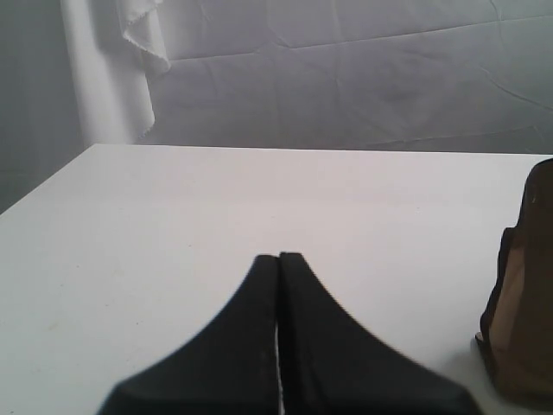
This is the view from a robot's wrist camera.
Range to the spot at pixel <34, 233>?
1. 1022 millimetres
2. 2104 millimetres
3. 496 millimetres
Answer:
3
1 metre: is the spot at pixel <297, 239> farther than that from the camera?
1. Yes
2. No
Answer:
2
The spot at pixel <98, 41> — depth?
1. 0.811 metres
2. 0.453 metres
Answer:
1
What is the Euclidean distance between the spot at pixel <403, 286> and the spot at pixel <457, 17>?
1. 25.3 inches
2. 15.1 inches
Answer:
1
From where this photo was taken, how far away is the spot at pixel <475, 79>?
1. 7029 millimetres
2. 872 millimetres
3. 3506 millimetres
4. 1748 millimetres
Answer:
2
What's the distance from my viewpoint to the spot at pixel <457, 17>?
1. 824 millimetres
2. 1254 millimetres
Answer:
1
